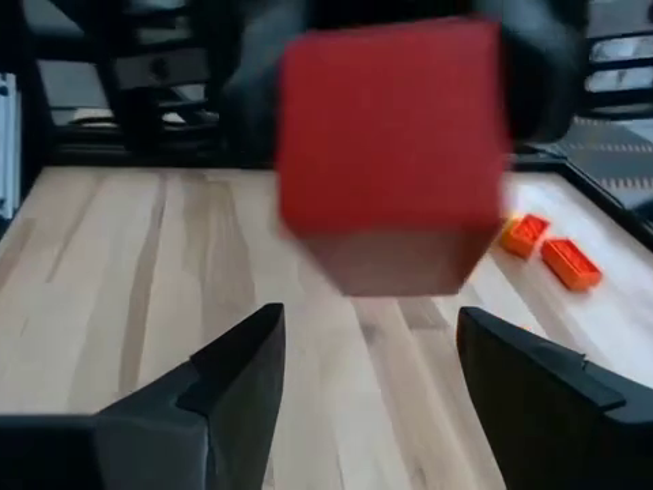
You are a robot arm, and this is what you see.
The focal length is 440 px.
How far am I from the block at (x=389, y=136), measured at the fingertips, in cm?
5.6
